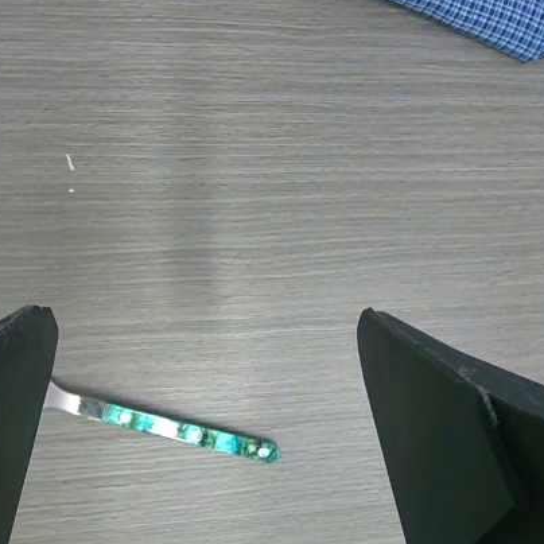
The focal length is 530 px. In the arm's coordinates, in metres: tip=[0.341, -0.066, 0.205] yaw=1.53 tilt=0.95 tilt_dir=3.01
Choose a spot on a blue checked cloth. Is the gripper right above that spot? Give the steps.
Blue checked cloth: at (527, 7)
Going straight down, the gripper lands at: (171, 303)
Error right in the picture ~ 0.234 m
Error up in the picture ~ 0.197 m
Picture right, in the arm's axes = (cos(yaw), sin(yaw)) = (cos(1.53), sin(1.53)) = (0.041, 0.999)
Picture up, in the arm's axes = (-sin(yaw), cos(yaw)) = (-0.999, 0.041)
Move = error right * picture right + error up * picture up = 0.234 * (0.041, 0.999) + 0.197 * (-0.999, 0.041) = (-0.187, 0.242) m
New position = tip + move = (0.341, -0.066) + (-0.187, 0.242) = (0.154, 0.176) m
Distance to move = sqrt((-0.187)**2 + 0.242**2) = 0.306 m
Lined up (within 0.02 m)? 0.306 >= 0.02, so no
